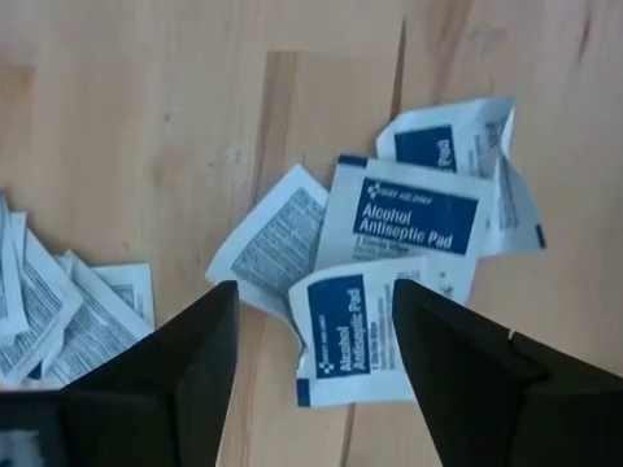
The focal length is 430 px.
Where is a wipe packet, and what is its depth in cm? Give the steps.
Position in the image: (408, 209)
Opposite edges: (328, 207), (481, 243)
Span in pixels = sqrt((481 - 328)**2 + (243 - 207)**2) = 157 px
Actual span ~ 5.0 cm
Depth = focal length * actual span / span in pixels = 430 * 5.0 / 157 = 13.7 cm
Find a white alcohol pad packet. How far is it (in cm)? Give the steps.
Position in the image: (266, 254)
Opposite edges: (248, 302), (317, 182)
Span in pixels = sqrt((317 - 248)**2 + (302 - 182)**2) = 138 px
Actual span ~ 4.6 cm
Depth = focal length * actual span / span in pixels = 430 * 4.6 / 138 = 14.3 cm
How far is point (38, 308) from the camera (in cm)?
15.3
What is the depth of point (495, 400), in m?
0.065
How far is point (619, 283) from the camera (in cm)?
13.4
